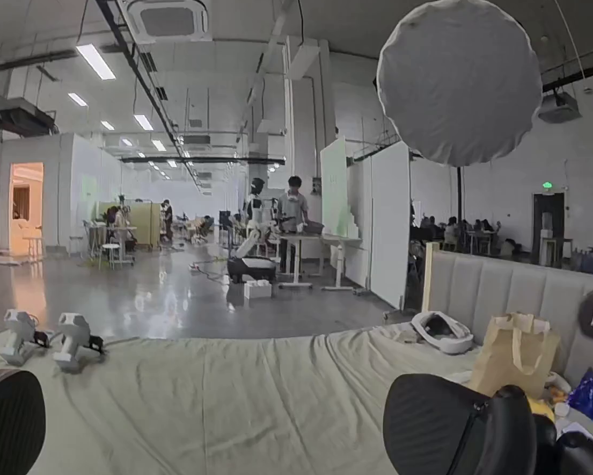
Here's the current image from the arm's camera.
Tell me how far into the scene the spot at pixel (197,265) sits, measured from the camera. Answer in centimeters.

545.5 centimeters.

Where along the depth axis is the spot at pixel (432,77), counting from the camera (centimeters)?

119.8 centimeters.

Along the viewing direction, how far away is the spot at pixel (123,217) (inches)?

231.2 inches.

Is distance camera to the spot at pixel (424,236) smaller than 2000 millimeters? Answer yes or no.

No.

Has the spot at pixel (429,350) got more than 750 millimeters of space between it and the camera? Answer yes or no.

Yes.

